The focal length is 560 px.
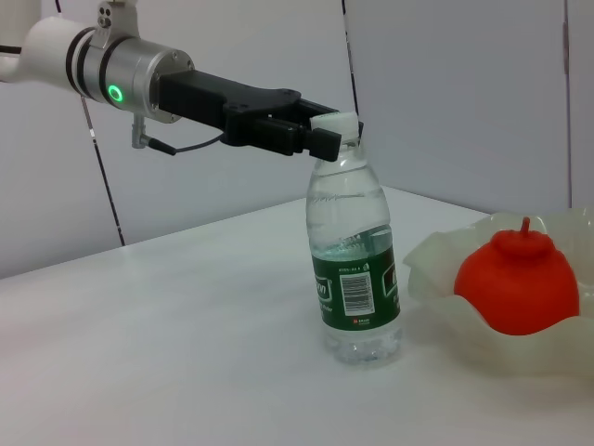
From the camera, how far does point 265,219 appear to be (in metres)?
0.862

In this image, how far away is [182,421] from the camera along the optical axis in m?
0.404

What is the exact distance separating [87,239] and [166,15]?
0.355 metres

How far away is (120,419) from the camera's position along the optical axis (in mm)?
419

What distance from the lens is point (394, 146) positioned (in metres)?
0.868

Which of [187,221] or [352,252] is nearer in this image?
[352,252]

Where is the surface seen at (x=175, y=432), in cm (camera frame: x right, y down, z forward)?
(-8.8, 14.4, 39.3)

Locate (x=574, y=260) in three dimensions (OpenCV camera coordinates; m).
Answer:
(0.234, 0.031, 0.489)

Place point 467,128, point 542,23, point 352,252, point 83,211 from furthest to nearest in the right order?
point 83,211, point 467,128, point 542,23, point 352,252

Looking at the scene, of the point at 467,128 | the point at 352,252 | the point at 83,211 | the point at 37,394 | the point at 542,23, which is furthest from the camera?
the point at 83,211

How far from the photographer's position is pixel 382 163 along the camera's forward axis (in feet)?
2.995

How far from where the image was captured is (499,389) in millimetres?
370

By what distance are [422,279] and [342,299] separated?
0.294 feet

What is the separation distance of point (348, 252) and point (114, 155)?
1.859 ft

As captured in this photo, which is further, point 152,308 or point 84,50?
point 152,308

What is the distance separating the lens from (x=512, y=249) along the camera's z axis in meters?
0.420

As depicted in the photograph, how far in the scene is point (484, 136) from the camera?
68.5 cm

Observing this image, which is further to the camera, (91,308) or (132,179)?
(132,179)

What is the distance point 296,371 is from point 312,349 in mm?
31

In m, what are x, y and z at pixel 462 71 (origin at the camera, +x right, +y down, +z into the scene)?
(0.194, -0.186, 0.688)

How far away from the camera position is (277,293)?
58.8 centimetres

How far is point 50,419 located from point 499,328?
1.133 feet

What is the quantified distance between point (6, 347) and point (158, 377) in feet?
0.681
